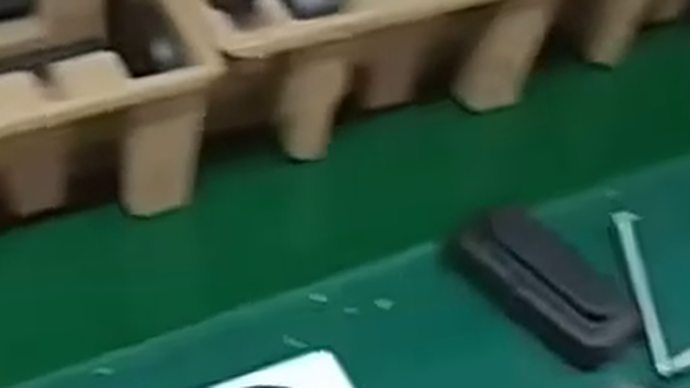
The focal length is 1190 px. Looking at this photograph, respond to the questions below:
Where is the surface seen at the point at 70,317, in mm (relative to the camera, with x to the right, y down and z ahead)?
(-164, 74, 703)

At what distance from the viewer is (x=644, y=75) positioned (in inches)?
32.10

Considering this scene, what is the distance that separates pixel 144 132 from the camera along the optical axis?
629mm

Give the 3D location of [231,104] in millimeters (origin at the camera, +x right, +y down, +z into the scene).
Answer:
(-65, -51, 682)

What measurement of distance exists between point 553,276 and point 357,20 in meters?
0.171

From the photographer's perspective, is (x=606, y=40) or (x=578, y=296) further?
(x=606, y=40)

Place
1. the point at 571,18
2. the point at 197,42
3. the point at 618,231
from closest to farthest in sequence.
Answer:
the point at 197,42 < the point at 618,231 < the point at 571,18

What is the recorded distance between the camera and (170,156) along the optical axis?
2.112 feet

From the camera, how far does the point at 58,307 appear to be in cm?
69.7

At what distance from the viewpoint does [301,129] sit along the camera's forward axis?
69.7 cm

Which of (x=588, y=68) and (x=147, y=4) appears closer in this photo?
(x=147, y=4)

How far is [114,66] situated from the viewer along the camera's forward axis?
23.17 inches

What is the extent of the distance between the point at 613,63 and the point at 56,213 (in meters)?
0.381

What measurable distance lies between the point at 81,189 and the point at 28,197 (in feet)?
0.120

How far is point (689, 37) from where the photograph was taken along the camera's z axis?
2.772ft

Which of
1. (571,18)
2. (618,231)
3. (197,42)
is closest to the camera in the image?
(197,42)

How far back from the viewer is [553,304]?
0.630 m

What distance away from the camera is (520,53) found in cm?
75.5

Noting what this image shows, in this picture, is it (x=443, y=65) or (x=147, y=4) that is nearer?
(x=147, y=4)

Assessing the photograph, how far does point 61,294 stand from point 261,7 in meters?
0.209

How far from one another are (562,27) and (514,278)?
0.200m

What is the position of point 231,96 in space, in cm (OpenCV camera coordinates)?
(-6.4, -5.5, 67.3)

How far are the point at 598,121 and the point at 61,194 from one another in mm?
355
